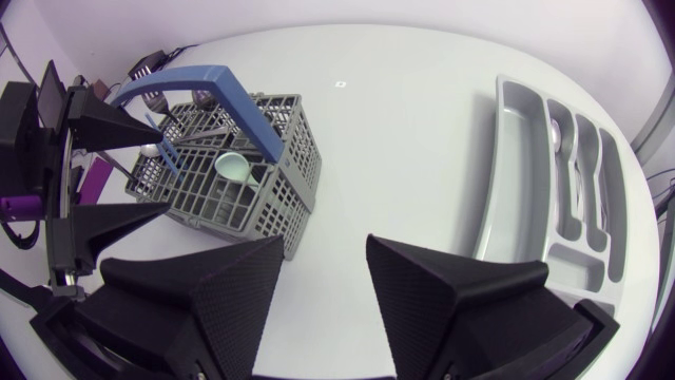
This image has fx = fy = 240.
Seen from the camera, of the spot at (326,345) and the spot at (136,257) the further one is the spot at (136,257).
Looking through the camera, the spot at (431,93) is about 35.6 centimeters away.
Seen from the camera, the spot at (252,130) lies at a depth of 15.9 centimeters.
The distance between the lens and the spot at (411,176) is 29.2 centimeters.
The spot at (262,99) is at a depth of 24.3 centimeters.
